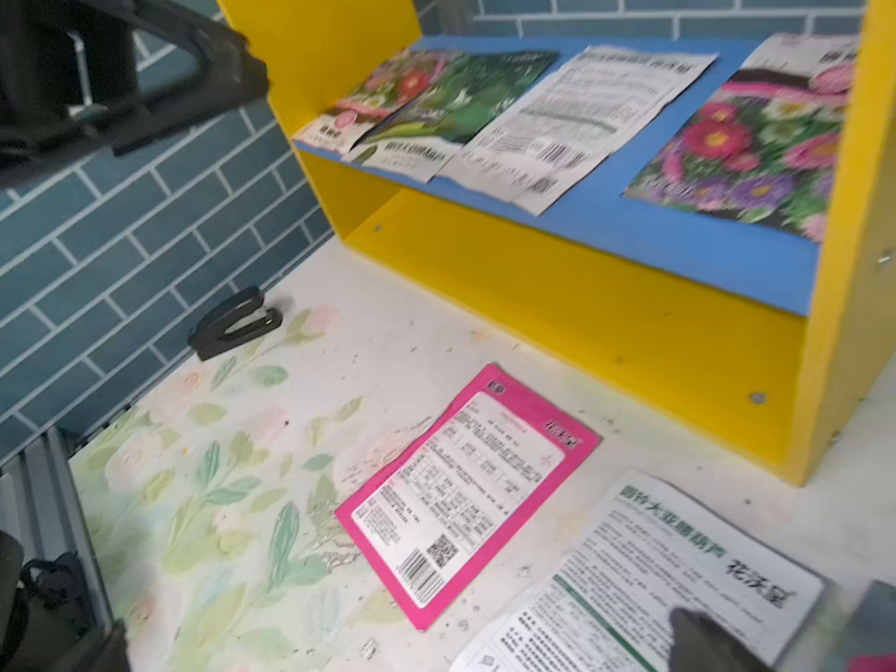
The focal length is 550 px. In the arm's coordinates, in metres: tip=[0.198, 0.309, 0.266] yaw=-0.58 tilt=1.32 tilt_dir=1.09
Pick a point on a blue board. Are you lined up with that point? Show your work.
Blue board: at (753, 261)
Where the gripper would land, going straight down: below the image
Offset right in the image ≈ 0.146 m
Offset up in the image ≈ 0.182 m
Image right, in the arm's axes = (cos(yaw), sin(yaw)) = (cos(-0.58), sin(-0.58)) = (0.836, -0.548)
Image up, in the arm's axes = (-sin(yaw), cos(yaw)) = (0.548, 0.836)
Move = offset right × image right + offset up × image up = 0.146 × (0.836, -0.548) + 0.182 × (0.548, 0.836) = (0.222, 0.072) m
New position = tip + move = (0.198, 0.309) + (0.222, 0.072) = (0.420, 0.381) m
Length of the move = √(0.222² + 0.072²) = 0.233 m
Lined up (within 0.02 m)? 0.233 ≥ 0.02, so no
